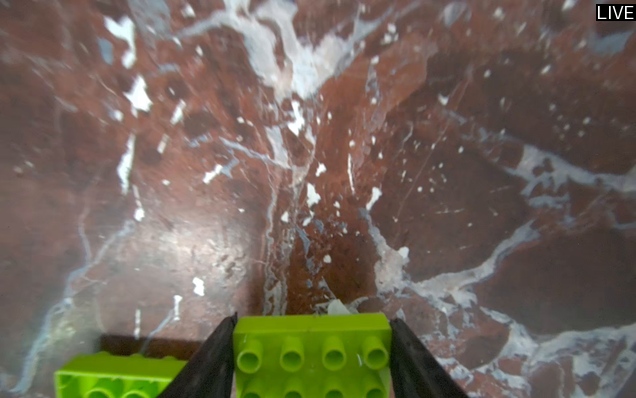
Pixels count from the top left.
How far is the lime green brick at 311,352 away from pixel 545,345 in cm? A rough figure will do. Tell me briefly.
Around 13 cm, point to point.

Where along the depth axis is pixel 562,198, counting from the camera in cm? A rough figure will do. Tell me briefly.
Roughly 11 cm from the viewpoint.

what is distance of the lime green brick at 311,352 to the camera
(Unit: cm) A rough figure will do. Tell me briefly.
It's 8 cm away.

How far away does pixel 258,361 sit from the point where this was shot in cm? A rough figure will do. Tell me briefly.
8 cm, roughly.

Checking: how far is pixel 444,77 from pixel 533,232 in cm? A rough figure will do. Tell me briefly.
8 cm

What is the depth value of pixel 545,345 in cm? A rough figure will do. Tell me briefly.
About 12 cm.

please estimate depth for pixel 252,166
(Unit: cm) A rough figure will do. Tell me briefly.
About 10 cm.

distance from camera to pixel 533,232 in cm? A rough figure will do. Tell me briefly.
11 cm from the camera.

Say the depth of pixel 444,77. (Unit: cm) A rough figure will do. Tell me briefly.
I'd estimate 10 cm.

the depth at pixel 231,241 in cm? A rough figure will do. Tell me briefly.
Maybe 10 cm.

